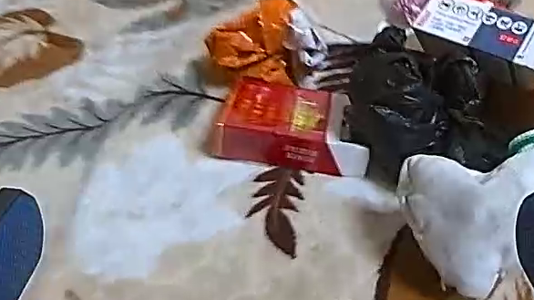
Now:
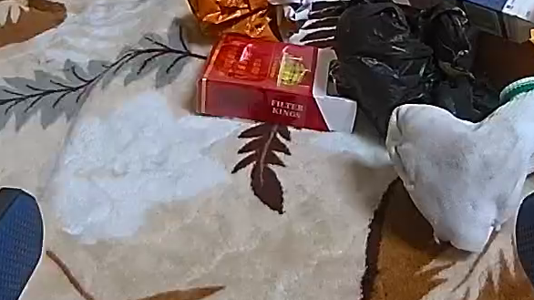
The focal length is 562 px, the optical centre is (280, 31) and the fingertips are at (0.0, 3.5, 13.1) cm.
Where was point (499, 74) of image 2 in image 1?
[509, 121]
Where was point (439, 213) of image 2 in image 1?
[446, 262]
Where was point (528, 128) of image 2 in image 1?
out of view
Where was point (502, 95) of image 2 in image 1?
[510, 146]
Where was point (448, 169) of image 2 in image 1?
[456, 219]
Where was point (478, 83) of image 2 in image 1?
[488, 132]
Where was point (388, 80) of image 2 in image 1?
[400, 129]
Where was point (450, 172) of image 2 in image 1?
[458, 223]
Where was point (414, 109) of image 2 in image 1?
[424, 160]
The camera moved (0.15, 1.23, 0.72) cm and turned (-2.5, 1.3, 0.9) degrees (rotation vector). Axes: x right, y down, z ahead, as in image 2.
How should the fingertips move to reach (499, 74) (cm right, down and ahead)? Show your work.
Same point in image 1: (509, 121)
Lens distortion: too large to triangulate
Depth: about 31.6 cm
Right of the camera: about 13.0 cm
Down from the camera: about 2.6 cm
Offset = (right, down, depth) - fingertips = (13.0, 2.6, 31.6) - (0.0, 3.5, 13.1) = (13.0, -0.9, 18.5) cm
Between the fingers? no
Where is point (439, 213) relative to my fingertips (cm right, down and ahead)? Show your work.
Same point in image 1: (446, 262)
Lens distortion: too large to triangulate
Depth: about 21.1 cm
Right of the camera: about 6.4 cm
Down from the camera: about 7.3 cm
Offset = (right, down, depth) - fingertips = (6.4, 7.3, 21.1) - (0.0, 3.5, 13.1) = (6.4, 3.8, 8.0) cm
Between the fingers? no
